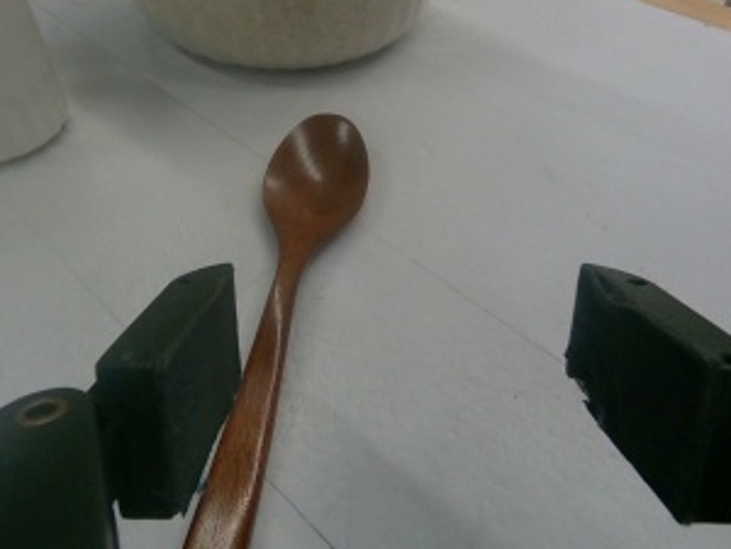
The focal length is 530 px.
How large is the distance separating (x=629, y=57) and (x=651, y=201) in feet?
0.427

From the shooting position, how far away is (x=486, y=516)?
0.148 metres

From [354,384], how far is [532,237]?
0.325ft

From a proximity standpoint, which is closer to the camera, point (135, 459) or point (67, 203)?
point (135, 459)

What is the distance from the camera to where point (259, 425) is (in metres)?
0.154

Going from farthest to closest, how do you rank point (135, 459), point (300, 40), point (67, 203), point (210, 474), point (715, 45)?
point (715, 45) → point (300, 40) → point (67, 203) → point (210, 474) → point (135, 459)

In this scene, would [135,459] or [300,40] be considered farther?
[300,40]

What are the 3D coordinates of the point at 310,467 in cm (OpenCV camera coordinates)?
(-1.6, 5.6, 15.4)

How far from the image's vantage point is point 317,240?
200mm

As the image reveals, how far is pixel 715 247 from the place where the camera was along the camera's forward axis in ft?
0.724

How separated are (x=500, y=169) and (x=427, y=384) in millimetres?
117

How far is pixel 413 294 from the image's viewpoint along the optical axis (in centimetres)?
19.6

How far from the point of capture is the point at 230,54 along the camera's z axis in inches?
10.19

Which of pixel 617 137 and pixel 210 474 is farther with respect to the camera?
pixel 617 137

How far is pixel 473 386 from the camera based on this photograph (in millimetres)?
173

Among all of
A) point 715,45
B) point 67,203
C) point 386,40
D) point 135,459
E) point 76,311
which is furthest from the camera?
point 715,45

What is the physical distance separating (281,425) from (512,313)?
0.297ft

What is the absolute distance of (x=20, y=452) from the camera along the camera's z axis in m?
0.058

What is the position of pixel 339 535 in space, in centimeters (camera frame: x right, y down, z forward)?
(-0.7, 7.0, 14.3)

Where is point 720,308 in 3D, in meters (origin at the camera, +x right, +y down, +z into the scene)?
(0.133, 0.013, 0.200)

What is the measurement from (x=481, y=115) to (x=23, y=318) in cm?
22.0

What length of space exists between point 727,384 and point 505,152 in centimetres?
19.9

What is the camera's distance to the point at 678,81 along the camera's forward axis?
30.3 centimetres
